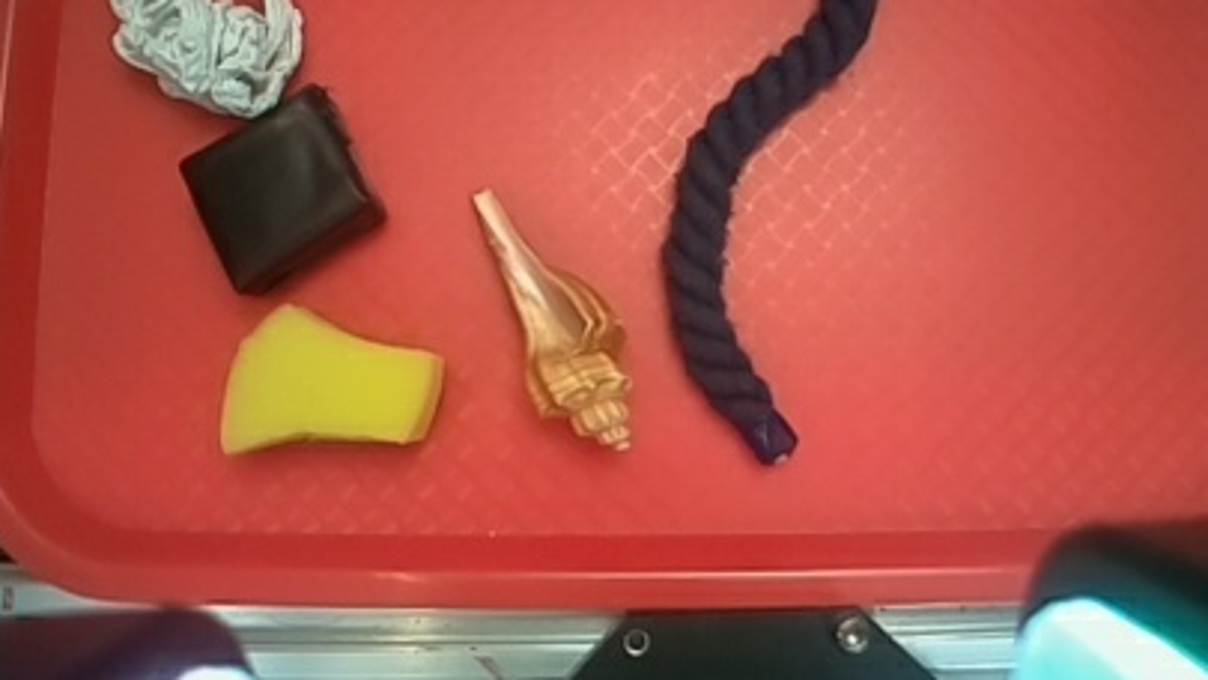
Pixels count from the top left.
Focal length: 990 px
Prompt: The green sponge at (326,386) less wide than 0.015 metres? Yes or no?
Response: no

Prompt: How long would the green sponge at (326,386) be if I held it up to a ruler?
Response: approximately 0.06 metres

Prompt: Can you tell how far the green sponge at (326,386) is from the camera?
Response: approximately 0.26 metres

